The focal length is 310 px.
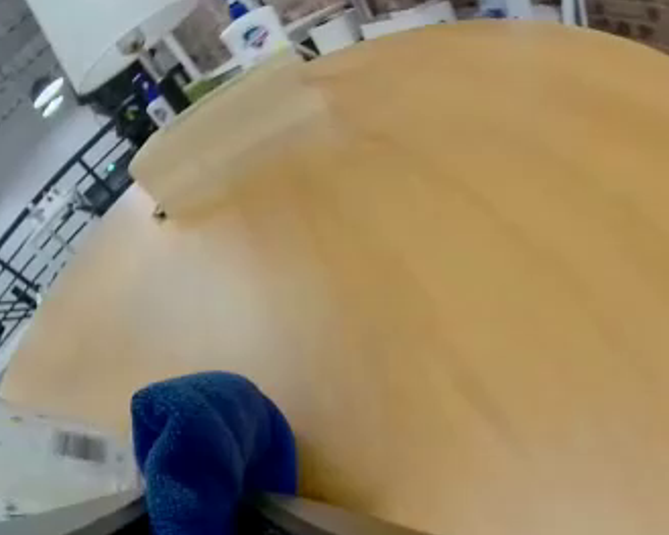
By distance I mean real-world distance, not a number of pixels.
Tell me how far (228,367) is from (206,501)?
0.102 m

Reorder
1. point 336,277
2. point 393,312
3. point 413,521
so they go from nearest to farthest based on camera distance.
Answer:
point 413,521 → point 393,312 → point 336,277

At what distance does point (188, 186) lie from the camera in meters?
0.339

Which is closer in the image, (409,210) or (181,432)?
(181,432)

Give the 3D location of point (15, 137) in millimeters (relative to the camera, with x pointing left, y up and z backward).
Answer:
(4017, 2169, -2713)

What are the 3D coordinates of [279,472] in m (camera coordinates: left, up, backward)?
(0.015, -0.073, -0.095)

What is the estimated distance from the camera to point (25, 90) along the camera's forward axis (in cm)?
266.4

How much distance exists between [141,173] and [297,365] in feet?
1.059

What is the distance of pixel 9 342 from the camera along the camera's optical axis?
214.3 centimetres

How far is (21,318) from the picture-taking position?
2.306 m

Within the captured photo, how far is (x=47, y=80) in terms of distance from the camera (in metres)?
2.667

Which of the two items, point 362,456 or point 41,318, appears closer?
point 362,456

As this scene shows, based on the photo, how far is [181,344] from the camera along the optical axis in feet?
0.602

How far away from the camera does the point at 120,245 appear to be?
0.380 m

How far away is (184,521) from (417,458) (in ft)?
0.272

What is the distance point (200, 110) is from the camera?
0.995ft

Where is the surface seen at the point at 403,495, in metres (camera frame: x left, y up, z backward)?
(-0.030, -0.075, -0.094)

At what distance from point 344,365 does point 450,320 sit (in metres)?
0.050

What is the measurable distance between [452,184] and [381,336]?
0.111m

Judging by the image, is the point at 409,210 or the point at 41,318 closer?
the point at 409,210

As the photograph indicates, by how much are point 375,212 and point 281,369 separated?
4.51 inches

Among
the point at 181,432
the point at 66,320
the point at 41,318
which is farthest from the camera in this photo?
the point at 41,318

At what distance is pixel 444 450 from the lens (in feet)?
0.336
